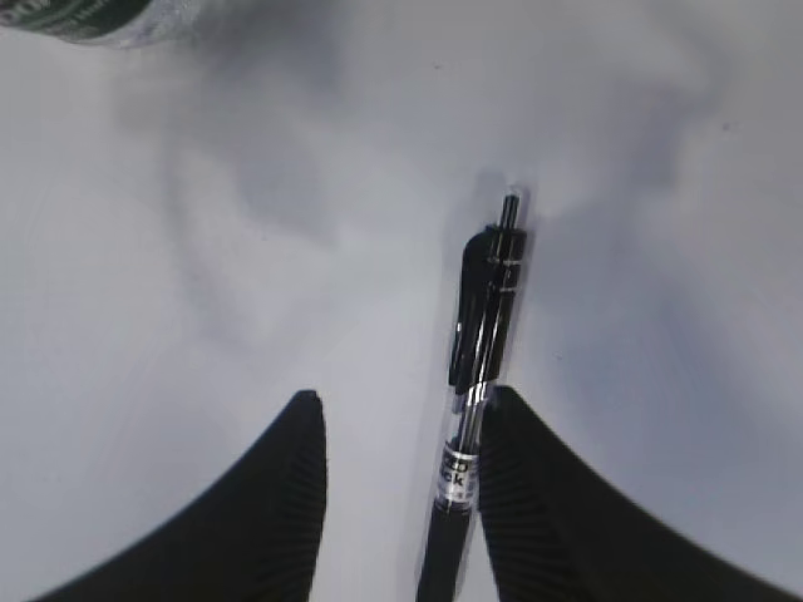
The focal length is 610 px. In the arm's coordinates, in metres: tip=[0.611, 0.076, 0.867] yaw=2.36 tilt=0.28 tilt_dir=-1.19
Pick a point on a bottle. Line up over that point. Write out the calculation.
Bottle: at (123, 24)
Going straight down, the gripper lands at: (451, 293)
Offset right in the image: about -0.078 m
Offset up in the image: about 0.073 m
Image right, in the arm's axes = (cos(yaw), sin(yaw)) = (cos(2.36), sin(2.36)) = (-0.710, 0.704)
Image up, in the arm's axes = (-sin(yaw), cos(yaw)) = (-0.704, -0.710)
Move = offset right * image right + offset up * image up = -0.078 * (-0.710, 0.704) + 0.073 * (-0.704, -0.710) = (0.004, -0.107) m
Goal = tip + move = (0.611, 0.076) + (0.004, -0.107) = (0.615, -0.031) m
Length of the move = sqrt(0.004^2 + (-0.107)^2) = 0.107 m
Lined up before the move (within 0.02 m)? 0.107 >= 0.02, so no
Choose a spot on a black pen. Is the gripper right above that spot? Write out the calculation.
Black pen: at (494, 251)
Going straight down, the gripper lands at: (451, 293)
Offset right in the image: about 0.013 m
Offset up in the image: about 0.016 m
Image right, in the arm's axes = (cos(yaw), sin(yaw)) = (cos(2.36), sin(2.36)) = (-0.710, 0.704)
Image up, in the arm's axes = (-sin(yaw), cos(yaw)) = (-0.704, -0.710)
Move = offset right * image right + offset up * image up = 0.013 * (-0.710, 0.704) + 0.016 * (-0.704, -0.710) = (-0.020, -0.002) m
Goal = tip + move = (0.611, 0.076) + (-0.020, -0.002) = (0.591, 0.074) m
Length of the move = sqrt((-0.020)^2 + (-0.002)^2) = 0.02010 m
Lined up (within 0.02 m)? 0.02010 >= 0.02, so no
